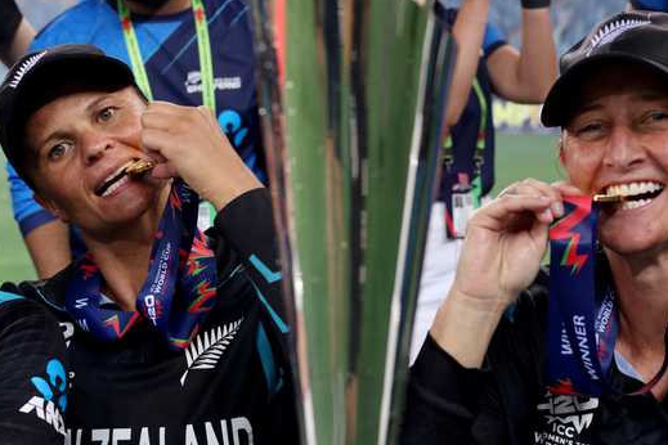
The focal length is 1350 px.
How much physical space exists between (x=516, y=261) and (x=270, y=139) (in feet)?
2.92

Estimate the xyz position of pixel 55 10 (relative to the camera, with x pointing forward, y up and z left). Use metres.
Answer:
(19.88, 3.17, 4.16)

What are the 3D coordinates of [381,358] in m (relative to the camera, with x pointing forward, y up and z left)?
(0.52, -0.05, -0.02)

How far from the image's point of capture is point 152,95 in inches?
110

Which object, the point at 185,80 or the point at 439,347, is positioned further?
the point at 185,80

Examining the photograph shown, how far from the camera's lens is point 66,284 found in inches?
71.0

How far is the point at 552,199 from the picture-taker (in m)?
1.37

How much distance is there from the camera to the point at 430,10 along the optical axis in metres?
0.50

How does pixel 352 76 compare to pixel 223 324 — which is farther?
pixel 223 324

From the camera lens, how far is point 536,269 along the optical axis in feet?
4.51

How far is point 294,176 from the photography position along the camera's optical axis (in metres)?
0.51

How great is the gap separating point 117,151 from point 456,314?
60 cm

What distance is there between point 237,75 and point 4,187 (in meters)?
12.0

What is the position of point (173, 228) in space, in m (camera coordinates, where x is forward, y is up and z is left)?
(1.72, -0.01, 0.21)

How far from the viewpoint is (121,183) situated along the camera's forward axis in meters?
1.78

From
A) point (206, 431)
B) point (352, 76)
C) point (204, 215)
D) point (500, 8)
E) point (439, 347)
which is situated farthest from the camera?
point (500, 8)

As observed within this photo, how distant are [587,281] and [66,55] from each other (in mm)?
753

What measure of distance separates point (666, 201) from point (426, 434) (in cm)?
38

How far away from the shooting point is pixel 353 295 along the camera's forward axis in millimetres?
514

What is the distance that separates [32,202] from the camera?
2.81m

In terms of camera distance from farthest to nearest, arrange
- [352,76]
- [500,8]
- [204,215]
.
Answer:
[500,8], [204,215], [352,76]

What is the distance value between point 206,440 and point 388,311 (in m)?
1.25
